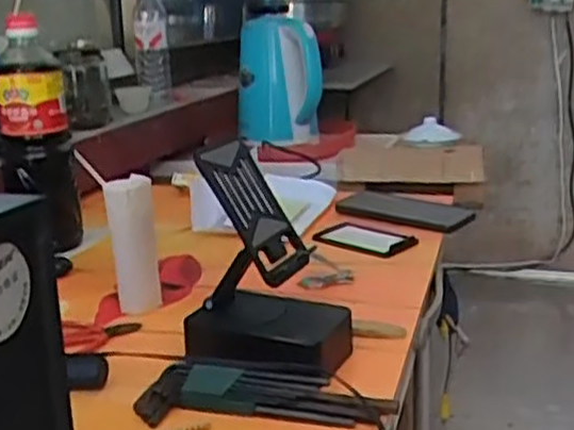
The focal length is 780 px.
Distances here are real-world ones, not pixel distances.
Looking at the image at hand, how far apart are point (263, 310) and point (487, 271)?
164.1cm

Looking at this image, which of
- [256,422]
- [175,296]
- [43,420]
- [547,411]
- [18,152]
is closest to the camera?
[43,420]

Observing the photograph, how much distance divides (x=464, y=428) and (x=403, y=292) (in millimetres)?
808

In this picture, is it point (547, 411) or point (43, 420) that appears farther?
point (547, 411)

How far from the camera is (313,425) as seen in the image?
0.53 meters

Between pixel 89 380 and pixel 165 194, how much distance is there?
566mm

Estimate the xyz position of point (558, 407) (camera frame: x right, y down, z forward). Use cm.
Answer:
(52.4, 37.1, 149.7)

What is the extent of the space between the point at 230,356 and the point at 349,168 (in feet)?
2.12

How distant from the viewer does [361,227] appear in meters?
0.93

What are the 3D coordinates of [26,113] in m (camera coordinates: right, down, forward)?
(-0.282, -0.110, 0.844)

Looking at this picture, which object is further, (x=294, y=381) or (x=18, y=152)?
(x=18, y=152)

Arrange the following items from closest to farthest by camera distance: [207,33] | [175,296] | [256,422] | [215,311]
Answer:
1. [256,422]
2. [215,311]
3. [175,296]
4. [207,33]

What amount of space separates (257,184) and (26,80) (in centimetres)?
35.1

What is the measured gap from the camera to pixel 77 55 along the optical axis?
3.841ft

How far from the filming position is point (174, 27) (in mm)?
2023

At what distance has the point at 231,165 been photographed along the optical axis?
0.60m

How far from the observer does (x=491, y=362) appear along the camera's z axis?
1567 mm

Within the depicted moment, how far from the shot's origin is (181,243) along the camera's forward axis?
3.085ft

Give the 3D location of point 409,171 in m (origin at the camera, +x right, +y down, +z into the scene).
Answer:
(0.177, -0.062, 1.121)

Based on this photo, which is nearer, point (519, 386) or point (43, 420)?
point (43, 420)

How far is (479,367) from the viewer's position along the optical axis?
1552mm

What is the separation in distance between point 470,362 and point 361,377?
3.174 feet

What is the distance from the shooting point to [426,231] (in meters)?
0.91
